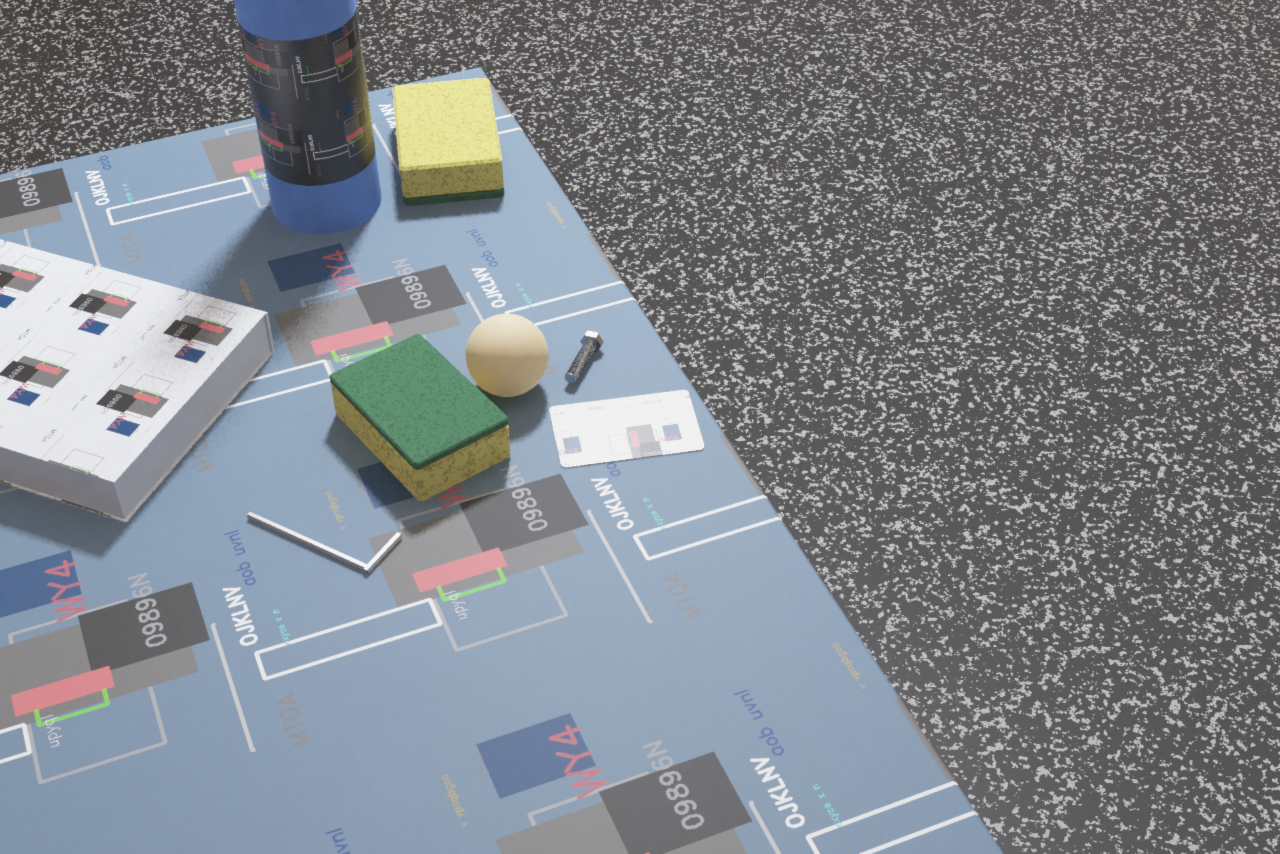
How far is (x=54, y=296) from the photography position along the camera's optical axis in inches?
43.99

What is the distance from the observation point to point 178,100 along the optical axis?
2524 millimetres

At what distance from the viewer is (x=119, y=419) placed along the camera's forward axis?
1033 millimetres

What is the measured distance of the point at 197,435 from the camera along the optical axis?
1.069 m

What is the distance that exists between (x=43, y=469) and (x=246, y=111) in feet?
5.148

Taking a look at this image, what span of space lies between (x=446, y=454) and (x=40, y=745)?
0.267 meters

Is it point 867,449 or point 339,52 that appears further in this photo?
point 867,449

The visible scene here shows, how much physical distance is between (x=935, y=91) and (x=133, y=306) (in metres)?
1.640

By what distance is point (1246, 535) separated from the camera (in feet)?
6.176

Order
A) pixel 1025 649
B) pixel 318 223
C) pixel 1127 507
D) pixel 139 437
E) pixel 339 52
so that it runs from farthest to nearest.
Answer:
pixel 1127 507 → pixel 1025 649 → pixel 318 223 → pixel 339 52 → pixel 139 437

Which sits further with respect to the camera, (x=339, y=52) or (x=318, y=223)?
(x=318, y=223)

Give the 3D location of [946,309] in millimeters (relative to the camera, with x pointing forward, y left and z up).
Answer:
(2164, -372, 142)

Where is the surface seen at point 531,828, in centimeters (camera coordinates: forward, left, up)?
(86.3, 5.2, -19.4)

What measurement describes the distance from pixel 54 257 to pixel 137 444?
198 mm

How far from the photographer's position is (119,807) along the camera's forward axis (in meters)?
0.874

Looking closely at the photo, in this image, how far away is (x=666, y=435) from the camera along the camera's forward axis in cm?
106.5

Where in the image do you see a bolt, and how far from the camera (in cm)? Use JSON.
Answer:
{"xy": [583, 355], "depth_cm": 110.6}

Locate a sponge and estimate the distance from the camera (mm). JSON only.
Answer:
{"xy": [420, 416], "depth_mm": 1033}

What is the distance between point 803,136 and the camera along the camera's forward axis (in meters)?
2.441
